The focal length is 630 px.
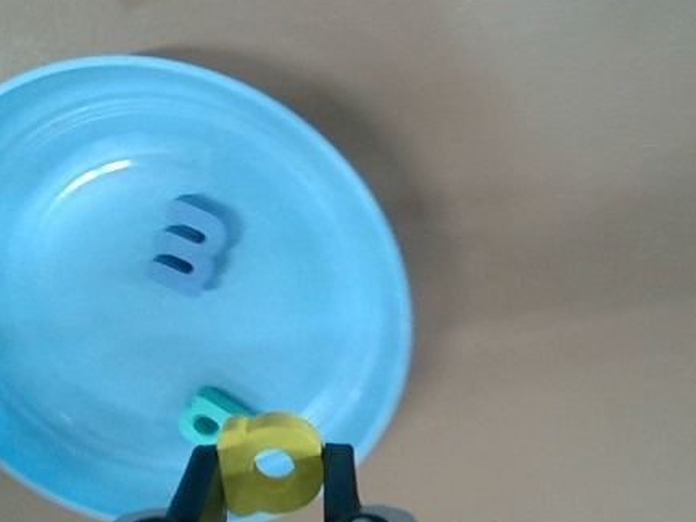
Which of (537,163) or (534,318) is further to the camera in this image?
(534,318)

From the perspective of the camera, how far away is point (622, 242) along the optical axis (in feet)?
0.79

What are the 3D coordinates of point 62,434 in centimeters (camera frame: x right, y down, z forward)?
(-12.8, 7.7, 27.3)

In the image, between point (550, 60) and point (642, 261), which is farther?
point (642, 261)

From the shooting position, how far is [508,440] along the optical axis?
0.27 meters

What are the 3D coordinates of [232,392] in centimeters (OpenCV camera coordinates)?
(-4.9, 5.6, 26.4)

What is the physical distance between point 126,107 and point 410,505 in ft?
0.69

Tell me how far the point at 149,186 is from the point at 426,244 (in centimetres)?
10.8

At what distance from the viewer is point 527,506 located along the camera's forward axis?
0.29 meters

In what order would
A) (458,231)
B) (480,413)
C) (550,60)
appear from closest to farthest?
1. (550,60)
2. (458,231)
3. (480,413)

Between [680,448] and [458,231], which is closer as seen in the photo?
[458,231]

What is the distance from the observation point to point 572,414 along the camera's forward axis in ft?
0.88

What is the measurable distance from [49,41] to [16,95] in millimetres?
26

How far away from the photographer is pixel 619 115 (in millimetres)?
223

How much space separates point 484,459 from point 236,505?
0.16m

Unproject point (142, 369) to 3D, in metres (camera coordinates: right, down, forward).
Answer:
(-0.088, 0.046, 0.263)

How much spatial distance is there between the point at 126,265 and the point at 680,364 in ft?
0.74

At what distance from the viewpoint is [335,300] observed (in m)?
0.24

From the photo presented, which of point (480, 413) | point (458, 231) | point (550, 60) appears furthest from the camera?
point (480, 413)

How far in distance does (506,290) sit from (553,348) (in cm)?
3.3

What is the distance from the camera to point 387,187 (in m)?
0.24

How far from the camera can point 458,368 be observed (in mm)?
262

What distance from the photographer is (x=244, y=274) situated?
0.802ft
